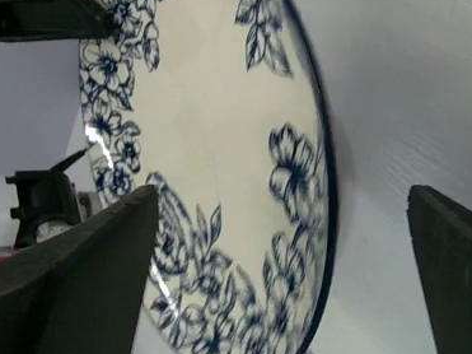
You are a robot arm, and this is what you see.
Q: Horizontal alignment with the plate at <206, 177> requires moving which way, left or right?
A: Looks like left.
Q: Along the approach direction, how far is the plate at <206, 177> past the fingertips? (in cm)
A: 4.8 centimeters along the approach axis.
